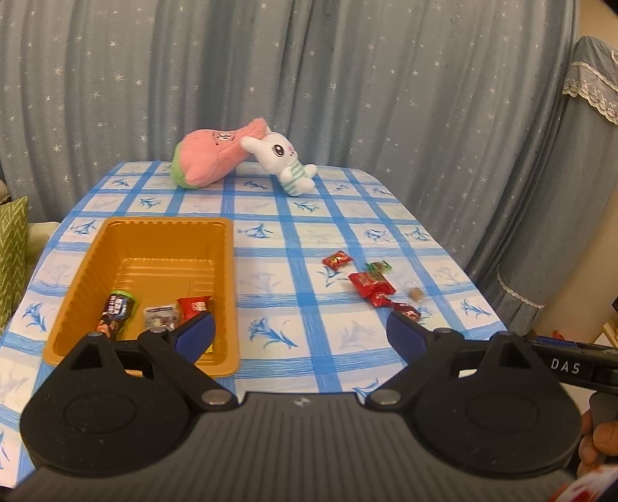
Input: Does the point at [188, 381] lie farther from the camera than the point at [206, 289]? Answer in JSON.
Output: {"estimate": false}
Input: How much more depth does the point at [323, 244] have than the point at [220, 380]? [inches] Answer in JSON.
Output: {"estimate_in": 9.7}
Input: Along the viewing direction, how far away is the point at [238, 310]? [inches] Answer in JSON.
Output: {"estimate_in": 15.1}
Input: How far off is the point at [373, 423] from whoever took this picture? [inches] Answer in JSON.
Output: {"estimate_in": 2.0}
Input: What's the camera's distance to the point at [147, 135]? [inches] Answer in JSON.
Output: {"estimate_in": 29.5}
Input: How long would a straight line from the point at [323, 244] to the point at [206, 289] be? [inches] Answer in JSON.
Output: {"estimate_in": 9.2}
